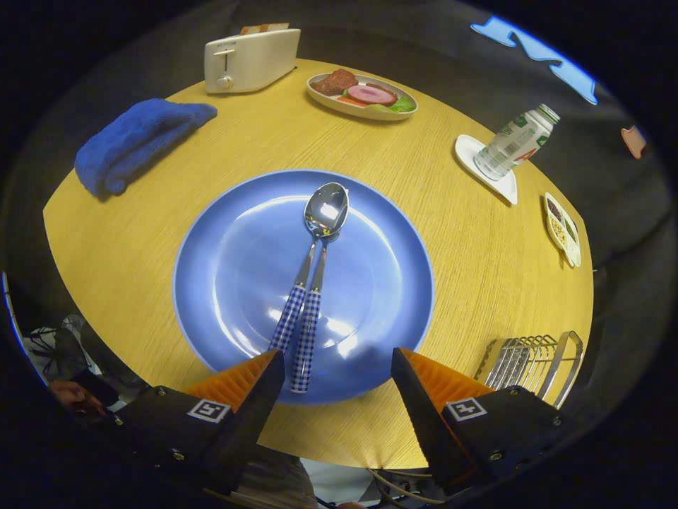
(1) What is the distance between the camera and the plate @ (222, 282)? In m, please. Reply in plain English.
Solution: Seen from the camera, the plate @ (222, 282) lies at a depth of 0.169 metres.
(2) Which has the lower depth value, point (515, 314) or the spoon @ (313, 282)? Reply in plain English.
Solution: Between point (515, 314) and the spoon @ (313, 282), the lens is nearest to the spoon @ (313, 282).
(3) Depth check: is point (397, 341) in front of point (306, 235) from the camera's point of view?
Solution: Yes
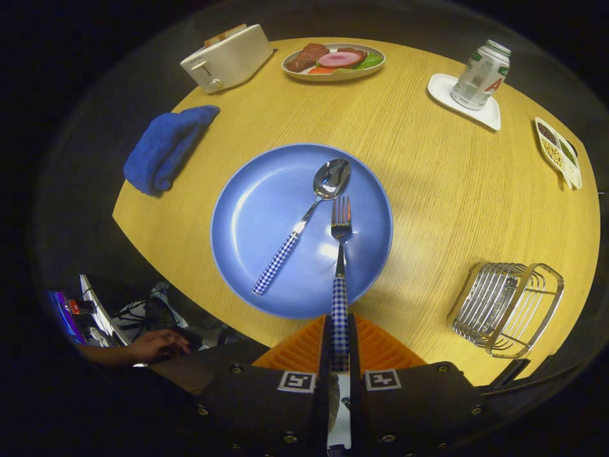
(4) What is the distance between the camera and the spoon @ (304, 219)? In m, please. Reply in plain English.
Solution: Seen from the camera, the spoon @ (304, 219) lies at a depth of 0.233 metres.
(5) Which has the lower depth value, point (226, 377) or the white coaster @ (487, 116)? Reply in plain English.
Solution: Between point (226, 377) and the white coaster @ (487, 116), the lens is nearest to point (226, 377).
(6) Depth check: is the blue plate @ (260, 216) in front of point (212, 320) from the camera's point of view?
Solution: Yes
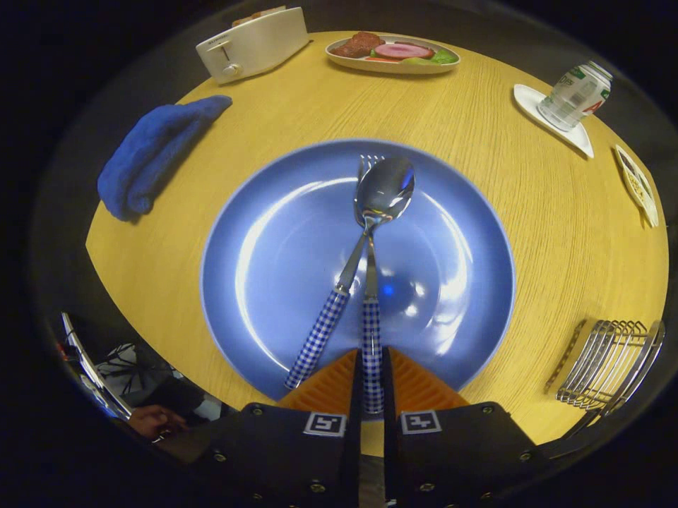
(7) What is the distance between the camera and the round wooden table @ (538, 233)? In m, please. Reply in plain English.
Solution: Seen from the camera, the round wooden table @ (538, 233) lies at a depth of 0.143 metres.
(8) Which has the lower depth value, the big blue plate @ (284, 247) or point (200, 290)? Reply in plain English.
Solution: Between the big blue plate @ (284, 247) and point (200, 290), the lens is nearest to point (200, 290).
(9) Depth check: is the fork @ (372, 331) in front of point (282, 210) from the camera's point of view?
Solution: Yes
